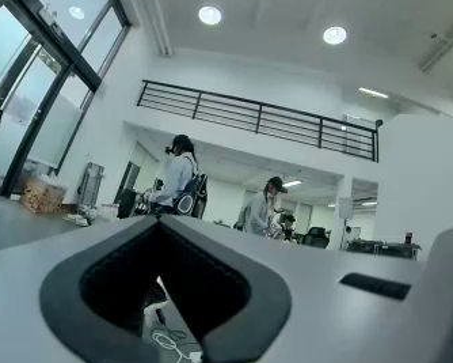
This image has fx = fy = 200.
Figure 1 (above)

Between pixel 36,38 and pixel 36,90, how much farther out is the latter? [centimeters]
45 cm
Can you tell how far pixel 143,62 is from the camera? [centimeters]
444 cm
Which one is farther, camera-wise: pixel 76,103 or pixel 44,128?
pixel 76,103
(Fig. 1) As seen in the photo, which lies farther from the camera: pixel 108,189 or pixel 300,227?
pixel 300,227
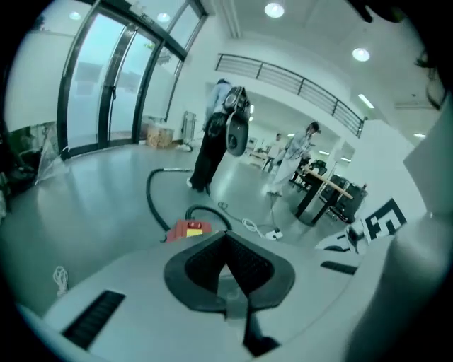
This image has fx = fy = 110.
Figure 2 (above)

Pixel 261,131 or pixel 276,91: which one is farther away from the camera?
pixel 261,131
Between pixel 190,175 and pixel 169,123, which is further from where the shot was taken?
pixel 169,123
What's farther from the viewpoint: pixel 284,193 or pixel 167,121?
pixel 167,121
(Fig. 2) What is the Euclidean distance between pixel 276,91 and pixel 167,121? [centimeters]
366 cm
